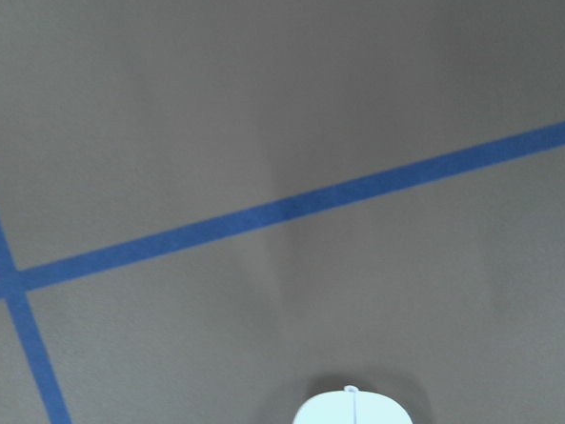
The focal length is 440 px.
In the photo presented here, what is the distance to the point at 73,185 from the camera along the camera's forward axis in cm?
19.3

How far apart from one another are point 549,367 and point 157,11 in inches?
9.35

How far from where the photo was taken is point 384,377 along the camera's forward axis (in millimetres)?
208

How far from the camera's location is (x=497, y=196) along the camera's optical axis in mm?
196

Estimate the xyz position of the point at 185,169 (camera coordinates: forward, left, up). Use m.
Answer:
(0.193, 0.043, 0.019)

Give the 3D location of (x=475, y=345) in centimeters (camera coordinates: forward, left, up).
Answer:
(20.6, -9.0, -6.2)

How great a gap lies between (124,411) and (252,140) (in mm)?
142

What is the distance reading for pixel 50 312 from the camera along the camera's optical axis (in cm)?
20.1

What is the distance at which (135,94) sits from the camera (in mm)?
189

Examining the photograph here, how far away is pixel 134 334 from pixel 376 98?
15.2 centimetres

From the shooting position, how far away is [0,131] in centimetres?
19.0

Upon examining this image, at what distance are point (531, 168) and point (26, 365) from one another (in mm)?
246

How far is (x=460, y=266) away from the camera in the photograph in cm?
20.1

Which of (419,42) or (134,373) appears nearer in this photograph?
(419,42)

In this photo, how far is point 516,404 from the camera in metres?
0.21

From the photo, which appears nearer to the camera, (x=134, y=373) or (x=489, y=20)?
(x=489, y=20)

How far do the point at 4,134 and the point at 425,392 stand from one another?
0.732 feet

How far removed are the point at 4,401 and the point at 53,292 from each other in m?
0.06

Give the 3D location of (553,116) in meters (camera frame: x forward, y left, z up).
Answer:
(0.191, -0.117, 0.041)

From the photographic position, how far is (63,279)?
0.20 metres
